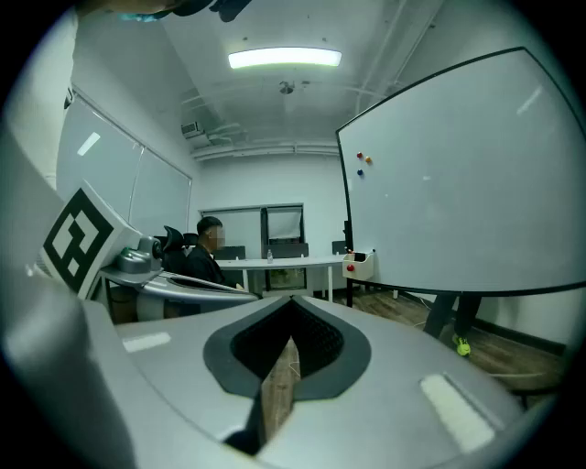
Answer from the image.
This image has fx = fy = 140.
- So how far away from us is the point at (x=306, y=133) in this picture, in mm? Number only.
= 2420
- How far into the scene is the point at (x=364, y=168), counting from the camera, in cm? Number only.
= 60.3
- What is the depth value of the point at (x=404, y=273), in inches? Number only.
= 18.1
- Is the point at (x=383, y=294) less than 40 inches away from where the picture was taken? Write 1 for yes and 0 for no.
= 0
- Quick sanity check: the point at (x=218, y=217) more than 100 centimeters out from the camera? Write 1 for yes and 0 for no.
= 1
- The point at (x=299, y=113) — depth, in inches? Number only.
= 84.0
